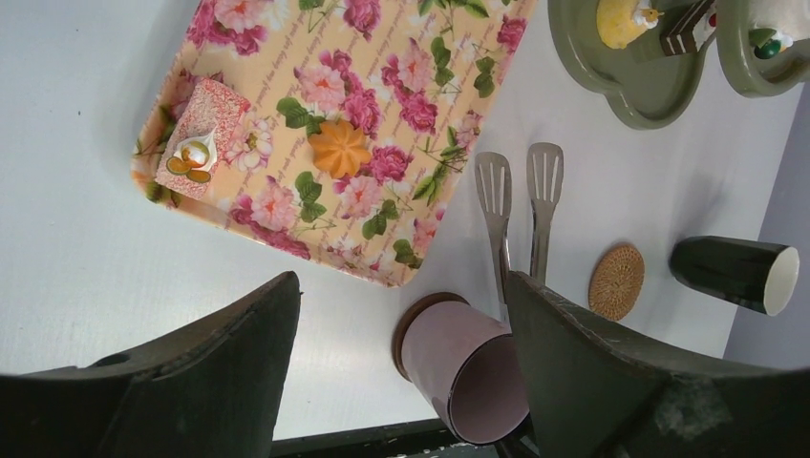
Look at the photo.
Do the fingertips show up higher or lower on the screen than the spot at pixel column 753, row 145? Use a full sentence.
The fingertips are lower in the image.
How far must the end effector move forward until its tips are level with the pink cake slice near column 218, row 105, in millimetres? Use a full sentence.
For the fingertips to be even with the pink cake slice near column 218, row 105, the arm must advance 118 mm.
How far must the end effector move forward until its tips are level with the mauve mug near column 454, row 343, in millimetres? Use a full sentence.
For the fingertips to be even with the mauve mug near column 454, row 343, the arm must advance 45 mm.
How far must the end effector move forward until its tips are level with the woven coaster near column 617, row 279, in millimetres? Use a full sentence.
For the fingertips to be even with the woven coaster near column 617, row 279, the arm must advance 187 mm.
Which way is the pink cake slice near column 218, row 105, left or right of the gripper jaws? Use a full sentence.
Compared with the jaws, the pink cake slice near column 218, row 105 is off to the left.
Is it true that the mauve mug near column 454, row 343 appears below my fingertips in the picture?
Yes.
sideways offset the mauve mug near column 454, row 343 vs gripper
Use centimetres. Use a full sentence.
The lateral shift required before the jaws line up with the mauve mug near column 454, row 343 is 3.6 cm right.
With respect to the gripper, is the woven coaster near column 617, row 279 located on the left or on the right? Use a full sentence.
With the gripper as reference, the woven coaster near column 617, row 279 sits to the right.
